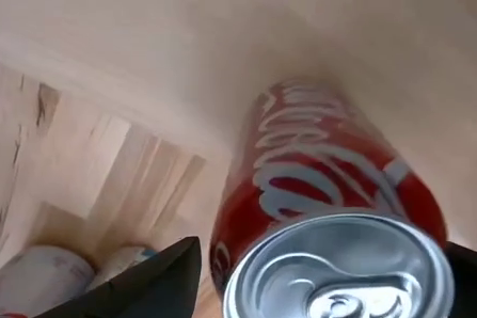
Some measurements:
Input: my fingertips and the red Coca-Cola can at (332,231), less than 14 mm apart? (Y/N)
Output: N
